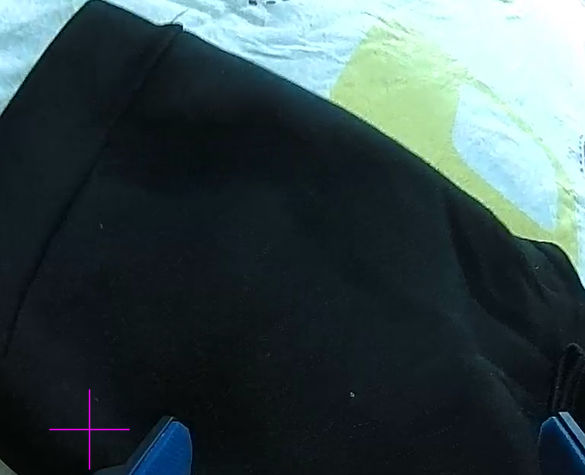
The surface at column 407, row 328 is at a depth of 17 cm.
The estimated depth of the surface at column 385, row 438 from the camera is 14 cm.
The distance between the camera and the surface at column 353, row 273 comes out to 17 cm.
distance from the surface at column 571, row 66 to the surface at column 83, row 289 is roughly 74 cm
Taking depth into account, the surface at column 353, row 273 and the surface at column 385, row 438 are 6 cm apart.
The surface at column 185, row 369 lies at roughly 13 cm from the camera.
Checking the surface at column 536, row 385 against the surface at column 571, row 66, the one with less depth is the surface at column 536, row 385.
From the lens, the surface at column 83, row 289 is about 12 cm away.
